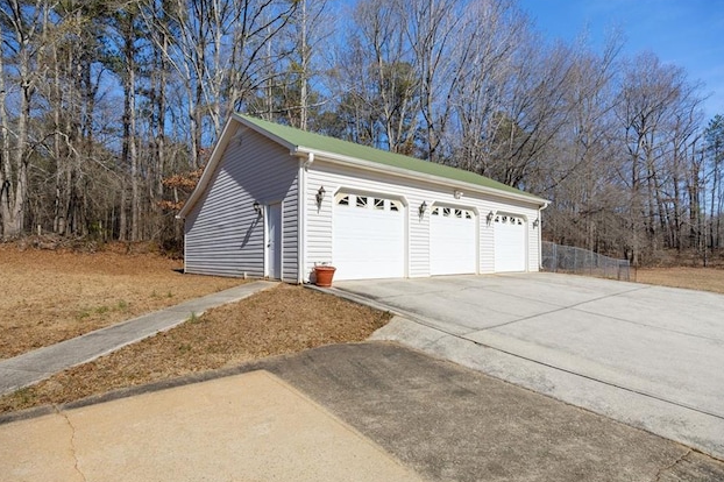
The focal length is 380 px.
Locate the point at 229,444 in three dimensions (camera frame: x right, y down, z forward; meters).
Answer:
(-0.91, 1.39, 2.59)

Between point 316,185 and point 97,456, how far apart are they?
23.0 feet

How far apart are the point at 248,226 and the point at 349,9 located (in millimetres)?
18060

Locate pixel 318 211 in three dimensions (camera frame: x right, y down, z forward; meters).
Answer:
(-1.02, -0.69, 8.86)

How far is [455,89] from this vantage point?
22.8 meters

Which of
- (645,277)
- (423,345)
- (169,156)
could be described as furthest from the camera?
(169,156)

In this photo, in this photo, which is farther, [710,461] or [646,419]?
[646,419]

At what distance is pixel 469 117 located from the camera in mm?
22900

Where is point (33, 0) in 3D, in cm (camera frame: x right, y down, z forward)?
(-1430, -1045, 1646)

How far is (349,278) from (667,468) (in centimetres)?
737

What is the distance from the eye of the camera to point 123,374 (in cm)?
393

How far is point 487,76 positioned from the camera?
22.0 meters

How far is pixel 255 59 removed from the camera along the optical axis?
1848 centimetres

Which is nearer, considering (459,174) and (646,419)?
(646,419)

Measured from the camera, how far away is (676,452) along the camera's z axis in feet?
8.81

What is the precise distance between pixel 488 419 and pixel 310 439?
1449 millimetres

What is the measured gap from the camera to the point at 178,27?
18424 millimetres

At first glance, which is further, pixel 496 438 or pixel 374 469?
pixel 496 438

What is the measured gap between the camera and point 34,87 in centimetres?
1613

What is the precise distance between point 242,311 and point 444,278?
6.31 m

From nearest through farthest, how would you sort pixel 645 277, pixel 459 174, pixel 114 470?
pixel 114 470 → pixel 459 174 → pixel 645 277

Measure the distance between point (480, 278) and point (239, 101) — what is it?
14866 millimetres

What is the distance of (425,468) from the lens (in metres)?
2.34
